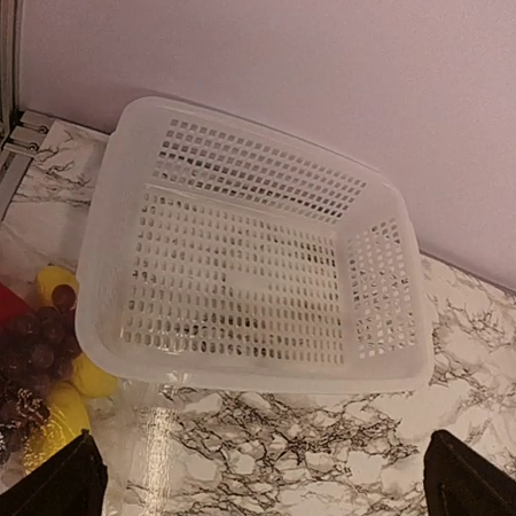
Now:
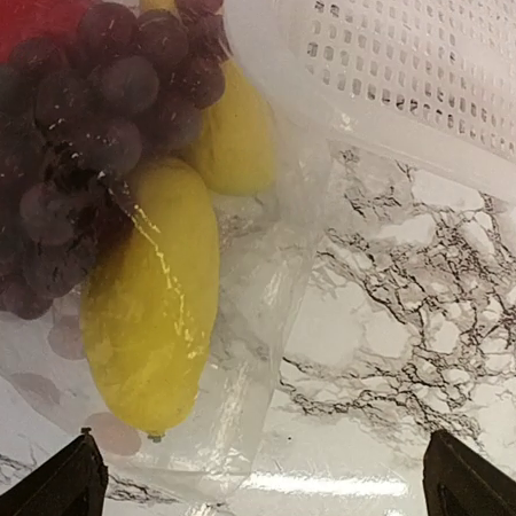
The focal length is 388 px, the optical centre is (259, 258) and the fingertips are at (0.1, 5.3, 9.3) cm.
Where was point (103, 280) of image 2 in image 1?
[36, 444]
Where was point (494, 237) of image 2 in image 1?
[269, 397]
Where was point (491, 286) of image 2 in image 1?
[272, 427]
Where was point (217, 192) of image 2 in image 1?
[86, 397]
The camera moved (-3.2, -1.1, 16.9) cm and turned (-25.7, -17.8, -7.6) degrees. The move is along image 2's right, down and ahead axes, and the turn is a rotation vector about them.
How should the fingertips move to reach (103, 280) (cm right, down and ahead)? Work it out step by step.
Match in image 1: (36, 444)
Lens distortion: too large to triangulate
Estimated depth ≈ 13.6 cm
Right of the camera ≈ -5.8 cm
Down from the camera ≈ 0.8 cm
Offset = (right, down, depth) − fingertips = (-5.8, 0.8, 13.6) − (0.1, 5.3, 9.3) = (-5.9, -4.5, 4.3) cm
Would the fingertips close on that exact spot? no
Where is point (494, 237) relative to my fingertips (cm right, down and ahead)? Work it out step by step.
Match in image 1: (269, 397)
Lens distortion: too large to triangulate
Estimated depth ≈ 22.9 cm
Right of the camera ≈ 15.9 cm
Down from the camera ≈ -1.4 cm
Offset = (right, down, depth) − fingertips = (15.9, -1.4, 22.9) − (0.1, 5.3, 9.3) = (15.8, -6.7, 13.6) cm
Would the fingertips close on that exact spot? no
